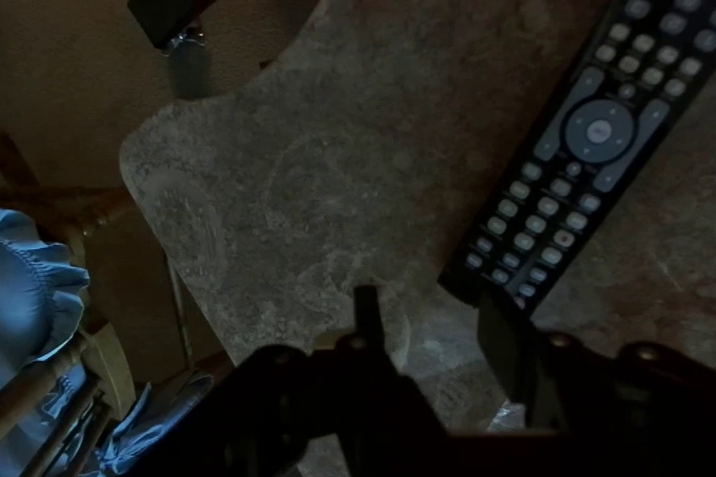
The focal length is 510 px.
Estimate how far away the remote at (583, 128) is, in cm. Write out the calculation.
Actual size: about 4.7 cm
Edges: (548, 102), (640, 171)
Size in pixels = sqrt((640 - 548)^2 + (171 - 102)^2) = 115 px
Depth = focal length * actual size / size in pixels = 510 * 4.7 / 115 = 20.8 cm
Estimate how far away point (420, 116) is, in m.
0.251
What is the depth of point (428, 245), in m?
0.274
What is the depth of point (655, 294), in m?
0.252
